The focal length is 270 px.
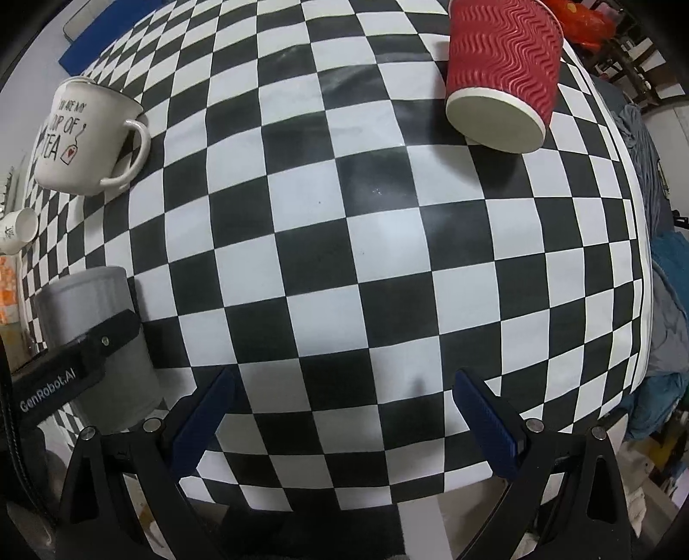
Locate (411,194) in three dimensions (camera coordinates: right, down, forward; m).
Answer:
(0.041, -0.059, 0.149)

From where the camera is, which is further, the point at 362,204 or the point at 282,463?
the point at 282,463

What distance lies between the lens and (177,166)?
0.157 meters

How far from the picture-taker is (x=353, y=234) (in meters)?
0.154

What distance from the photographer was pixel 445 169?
0.479ft

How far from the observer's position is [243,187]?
156 millimetres

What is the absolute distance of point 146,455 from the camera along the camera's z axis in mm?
48

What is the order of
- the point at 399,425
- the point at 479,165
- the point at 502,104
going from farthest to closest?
1. the point at 399,425
2. the point at 479,165
3. the point at 502,104

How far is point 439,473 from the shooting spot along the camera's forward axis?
0.166 metres

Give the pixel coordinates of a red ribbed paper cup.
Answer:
[501, 69]

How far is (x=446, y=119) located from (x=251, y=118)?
0.135 metres

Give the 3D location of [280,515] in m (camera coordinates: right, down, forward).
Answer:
(-0.061, 0.214, 0.182)

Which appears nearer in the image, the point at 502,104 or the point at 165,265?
the point at 502,104

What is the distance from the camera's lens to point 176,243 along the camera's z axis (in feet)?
0.533

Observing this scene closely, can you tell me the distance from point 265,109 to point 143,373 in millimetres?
195

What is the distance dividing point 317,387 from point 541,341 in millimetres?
163

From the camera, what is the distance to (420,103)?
0.465ft

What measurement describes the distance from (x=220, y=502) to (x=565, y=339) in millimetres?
350
